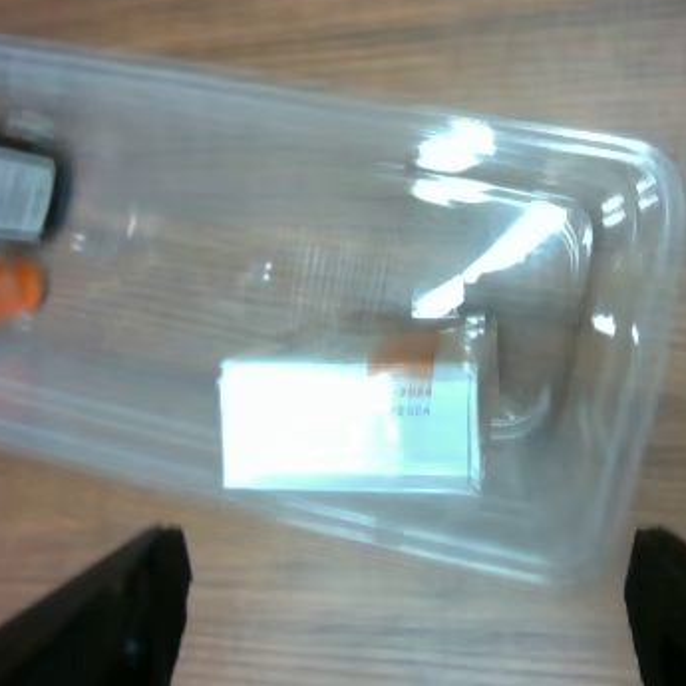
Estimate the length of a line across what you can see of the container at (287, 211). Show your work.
Physical size ≈ 20.1 cm
Edge pixels: (168, 489), (236, 81)
Size in the image = √((236 - 168)² + (489 - 81)²) = 414 px
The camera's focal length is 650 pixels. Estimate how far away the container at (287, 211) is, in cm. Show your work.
Depth = focal length · physical size / size in the image = 650 · 20.1 / 414 = 31.6 cm
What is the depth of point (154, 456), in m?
0.32
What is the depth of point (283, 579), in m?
0.32
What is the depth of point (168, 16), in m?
0.30
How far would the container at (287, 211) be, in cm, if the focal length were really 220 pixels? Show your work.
Depth = focal length · physical size / size in the image = 220 · 20.1 / 414 = 10.7 cm
